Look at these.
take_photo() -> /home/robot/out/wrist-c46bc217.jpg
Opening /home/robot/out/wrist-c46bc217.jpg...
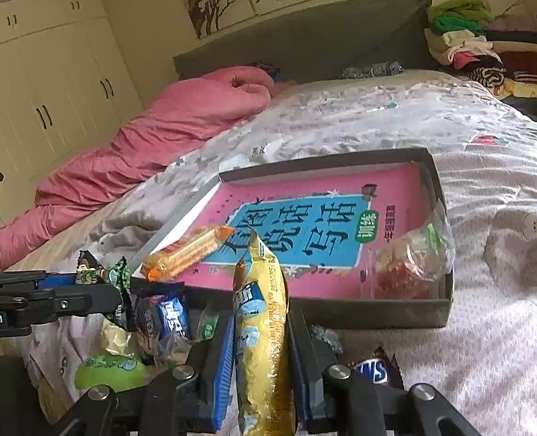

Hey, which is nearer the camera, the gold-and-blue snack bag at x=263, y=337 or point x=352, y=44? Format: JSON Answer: {"answer": "gold-and-blue snack bag at x=263, y=337"}
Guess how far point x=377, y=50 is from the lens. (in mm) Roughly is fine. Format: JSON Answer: {"answer_mm": 1597}
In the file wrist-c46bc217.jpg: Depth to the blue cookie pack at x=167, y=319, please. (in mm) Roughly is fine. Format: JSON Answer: {"answer_mm": 195}
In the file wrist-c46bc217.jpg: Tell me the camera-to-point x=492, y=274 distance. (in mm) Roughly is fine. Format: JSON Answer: {"answer_mm": 168}
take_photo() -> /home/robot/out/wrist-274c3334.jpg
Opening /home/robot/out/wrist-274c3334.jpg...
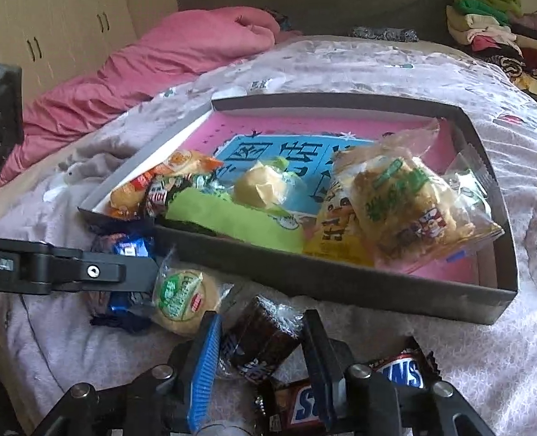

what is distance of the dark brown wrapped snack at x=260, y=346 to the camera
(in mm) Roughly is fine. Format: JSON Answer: {"answer_mm": 99}
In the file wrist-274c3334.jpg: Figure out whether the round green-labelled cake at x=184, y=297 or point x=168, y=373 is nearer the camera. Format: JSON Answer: {"answer": "point x=168, y=373"}
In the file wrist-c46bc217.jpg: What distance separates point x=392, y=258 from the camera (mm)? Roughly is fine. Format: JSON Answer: {"answer_mm": 157}
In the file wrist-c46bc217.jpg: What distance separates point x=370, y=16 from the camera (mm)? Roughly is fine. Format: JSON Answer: {"answer_mm": 1512}
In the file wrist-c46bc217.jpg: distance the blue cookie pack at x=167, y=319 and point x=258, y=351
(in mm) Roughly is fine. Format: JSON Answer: {"answer_mm": 126}
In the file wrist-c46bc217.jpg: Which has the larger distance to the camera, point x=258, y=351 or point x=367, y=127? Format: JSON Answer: {"answer": "point x=367, y=127"}
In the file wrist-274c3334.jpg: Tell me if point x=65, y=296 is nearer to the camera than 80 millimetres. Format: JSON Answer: {"answer": false}
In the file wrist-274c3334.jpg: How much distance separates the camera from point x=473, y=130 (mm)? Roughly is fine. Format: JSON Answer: {"answer_mm": 182}
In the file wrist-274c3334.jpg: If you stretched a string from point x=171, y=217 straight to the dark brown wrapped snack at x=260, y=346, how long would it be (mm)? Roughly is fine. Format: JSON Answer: {"answer_mm": 87}
